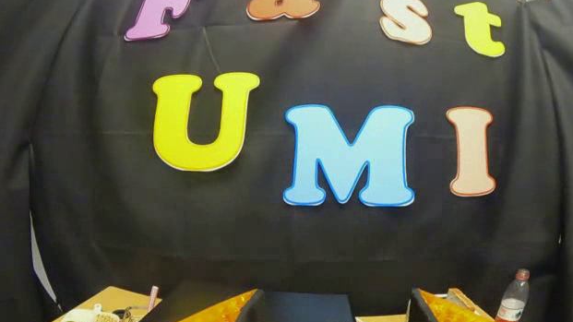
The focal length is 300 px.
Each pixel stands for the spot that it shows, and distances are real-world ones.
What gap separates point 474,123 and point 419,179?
0.284m

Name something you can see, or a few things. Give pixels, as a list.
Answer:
- clear bottle [512,300]

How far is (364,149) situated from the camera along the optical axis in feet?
2.679

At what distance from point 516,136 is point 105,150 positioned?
4.340 ft

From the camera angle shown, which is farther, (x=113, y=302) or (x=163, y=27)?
(x=163, y=27)

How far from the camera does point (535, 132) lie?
2.404 feet

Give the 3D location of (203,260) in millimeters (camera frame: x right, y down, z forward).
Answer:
(-252, 322, 816)

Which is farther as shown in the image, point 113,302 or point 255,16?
point 255,16

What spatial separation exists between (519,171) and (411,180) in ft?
1.256

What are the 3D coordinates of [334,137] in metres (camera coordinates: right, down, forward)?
(0.131, -0.077, 0.825)

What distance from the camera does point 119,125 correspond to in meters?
0.857

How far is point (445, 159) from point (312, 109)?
1.391 ft

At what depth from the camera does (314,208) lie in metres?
0.813

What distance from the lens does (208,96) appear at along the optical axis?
857 mm

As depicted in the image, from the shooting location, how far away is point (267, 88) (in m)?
0.850

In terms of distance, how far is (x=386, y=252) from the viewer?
0.786 m

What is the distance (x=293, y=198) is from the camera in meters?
0.818
